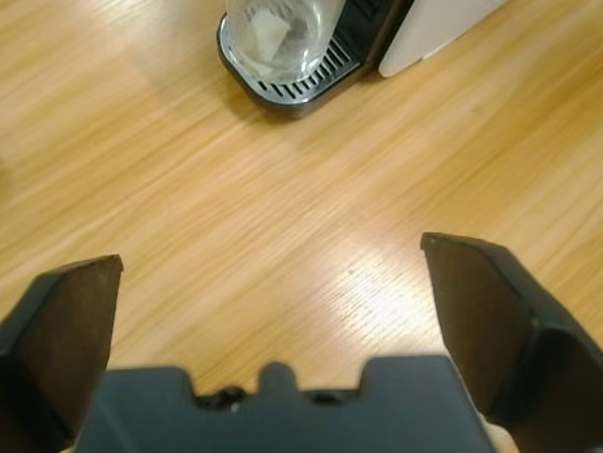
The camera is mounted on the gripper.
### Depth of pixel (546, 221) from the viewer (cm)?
About 31.1 cm

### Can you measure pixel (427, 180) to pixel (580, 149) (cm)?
About 13.4 cm

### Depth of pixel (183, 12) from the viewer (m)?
About 0.302 m

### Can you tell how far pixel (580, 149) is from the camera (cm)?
About 33.6 cm

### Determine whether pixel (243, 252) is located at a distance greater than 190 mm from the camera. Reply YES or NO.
YES

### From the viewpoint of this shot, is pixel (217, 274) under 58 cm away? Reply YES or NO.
YES

